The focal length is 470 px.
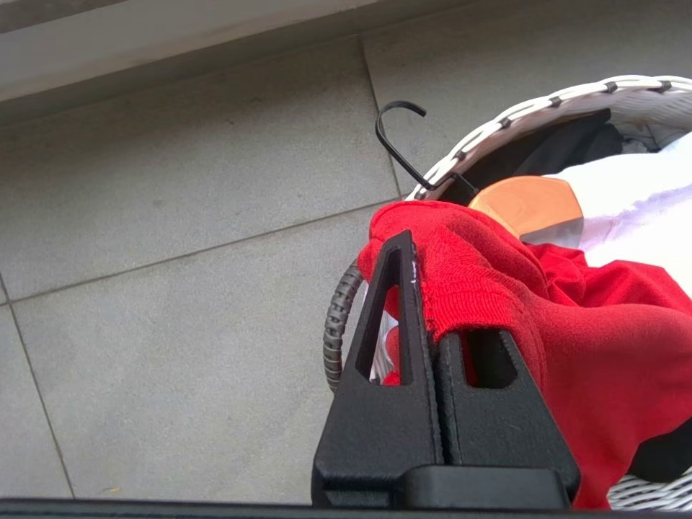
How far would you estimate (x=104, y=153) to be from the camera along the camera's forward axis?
74.5 cm

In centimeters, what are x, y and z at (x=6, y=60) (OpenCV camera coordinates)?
(-37.3, -21.9, 55.1)

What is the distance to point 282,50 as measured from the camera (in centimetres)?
69.2

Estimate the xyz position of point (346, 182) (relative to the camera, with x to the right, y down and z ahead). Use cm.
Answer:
(0.3, -12.1, 73.7)

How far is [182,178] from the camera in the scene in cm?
74.5

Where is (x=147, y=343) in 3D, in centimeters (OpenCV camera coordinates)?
(-31.0, 13.2, 76.4)

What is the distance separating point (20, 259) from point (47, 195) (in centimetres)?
10.8

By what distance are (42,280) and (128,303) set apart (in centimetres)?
13.6

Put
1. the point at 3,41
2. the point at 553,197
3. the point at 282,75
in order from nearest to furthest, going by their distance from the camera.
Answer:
the point at 553,197 < the point at 3,41 < the point at 282,75

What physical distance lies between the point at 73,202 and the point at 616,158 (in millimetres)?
746

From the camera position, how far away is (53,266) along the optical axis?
2.504ft

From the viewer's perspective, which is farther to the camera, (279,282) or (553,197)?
(279,282)

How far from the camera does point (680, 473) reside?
0.383 meters

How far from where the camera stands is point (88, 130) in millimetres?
741

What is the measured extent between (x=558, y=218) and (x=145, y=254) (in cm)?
63.4

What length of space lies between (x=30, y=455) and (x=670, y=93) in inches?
38.47

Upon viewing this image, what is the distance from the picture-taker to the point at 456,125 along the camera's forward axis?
0.727 meters

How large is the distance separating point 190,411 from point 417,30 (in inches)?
27.29

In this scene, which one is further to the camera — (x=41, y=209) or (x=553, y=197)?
(x=41, y=209)

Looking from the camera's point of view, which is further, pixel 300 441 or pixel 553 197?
pixel 300 441

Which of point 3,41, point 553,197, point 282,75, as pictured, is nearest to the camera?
point 553,197

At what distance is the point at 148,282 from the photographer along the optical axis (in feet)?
2.496

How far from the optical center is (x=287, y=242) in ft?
2.457
